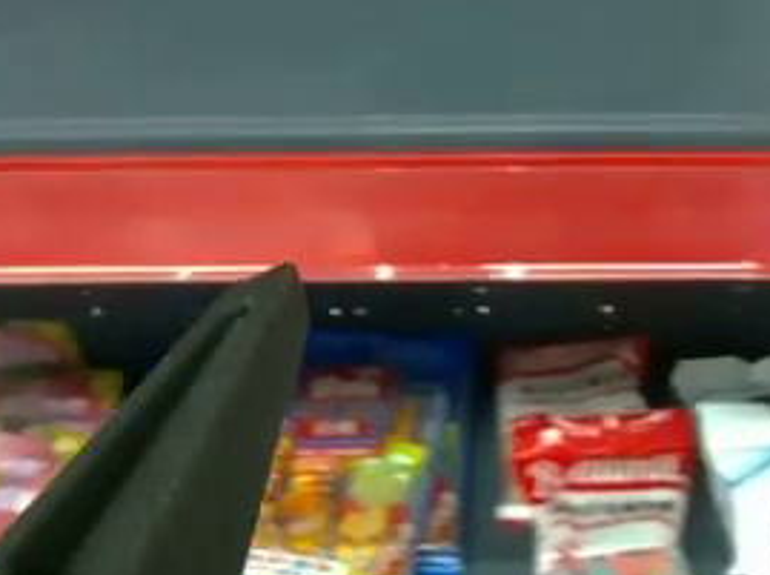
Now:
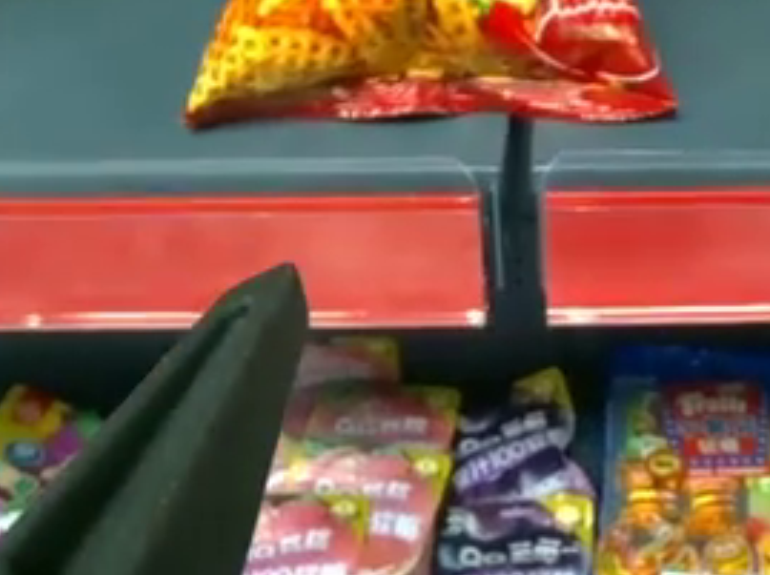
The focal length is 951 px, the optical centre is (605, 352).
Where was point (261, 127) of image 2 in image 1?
out of view
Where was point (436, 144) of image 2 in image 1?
out of view
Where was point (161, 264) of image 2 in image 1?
out of view
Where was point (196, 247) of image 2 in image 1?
out of view
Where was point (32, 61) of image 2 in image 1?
out of view
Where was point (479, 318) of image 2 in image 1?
out of view
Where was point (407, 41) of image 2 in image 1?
out of view
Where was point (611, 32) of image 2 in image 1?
out of view
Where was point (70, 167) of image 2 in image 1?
out of view
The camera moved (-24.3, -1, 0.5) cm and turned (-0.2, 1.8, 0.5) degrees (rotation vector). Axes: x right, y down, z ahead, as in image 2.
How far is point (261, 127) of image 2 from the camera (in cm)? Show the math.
In image 1: out of view, so can't triangulate
Depth ≈ 25.6 cm
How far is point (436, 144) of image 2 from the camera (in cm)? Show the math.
In image 1: out of view, so can't triangulate
Depth ≈ 25.0 cm
